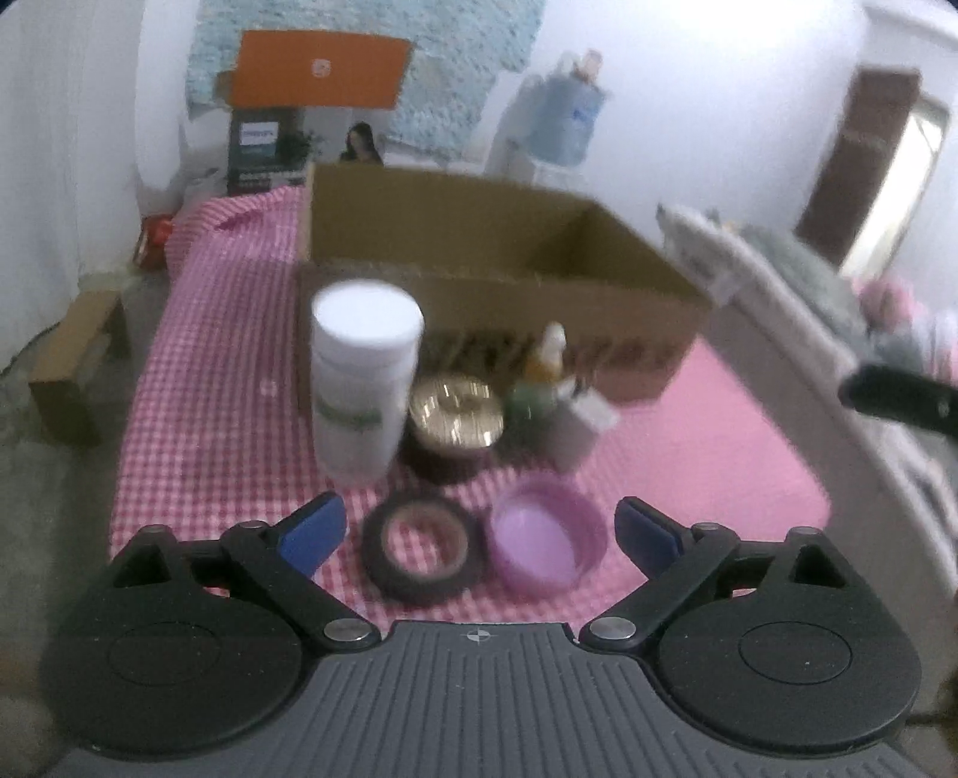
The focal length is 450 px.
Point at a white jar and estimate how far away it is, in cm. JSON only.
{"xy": [367, 325], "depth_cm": 19.3}
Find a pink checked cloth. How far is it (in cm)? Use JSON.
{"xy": [217, 447], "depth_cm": 24.3}
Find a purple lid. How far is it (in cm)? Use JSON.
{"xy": [546, 533], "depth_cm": 25.8}
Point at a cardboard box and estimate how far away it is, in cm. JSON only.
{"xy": [497, 260], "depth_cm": 47.0}
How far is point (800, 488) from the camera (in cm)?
35.3
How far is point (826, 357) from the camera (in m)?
0.54
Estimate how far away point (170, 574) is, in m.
0.07
